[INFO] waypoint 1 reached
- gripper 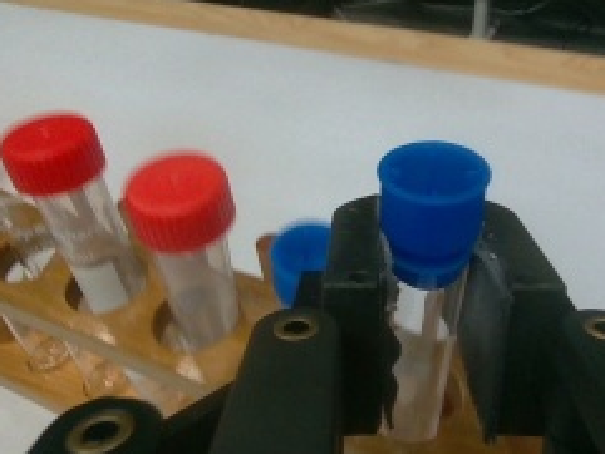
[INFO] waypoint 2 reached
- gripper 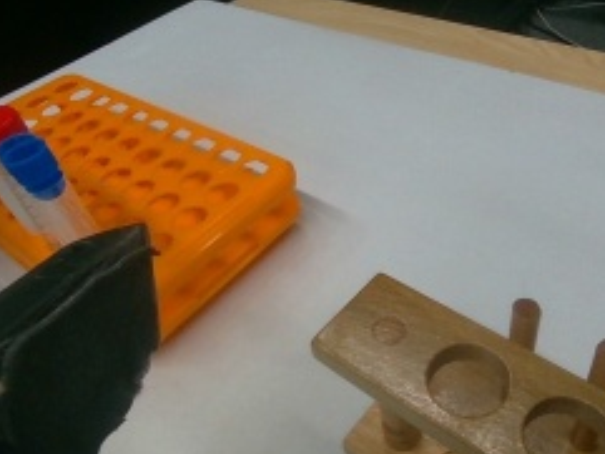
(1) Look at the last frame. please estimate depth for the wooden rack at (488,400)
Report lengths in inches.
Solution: Close to 5.7 in.
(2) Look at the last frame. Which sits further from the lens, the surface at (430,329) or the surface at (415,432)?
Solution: That would be the surface at (415,432).
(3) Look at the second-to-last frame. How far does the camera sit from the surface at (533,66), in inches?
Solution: Roughly 16.5 in.
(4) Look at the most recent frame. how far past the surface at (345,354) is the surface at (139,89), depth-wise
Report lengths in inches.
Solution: Something like 13.5 in.
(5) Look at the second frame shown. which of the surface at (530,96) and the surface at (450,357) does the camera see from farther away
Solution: The surface at (530,96) is the farther one.
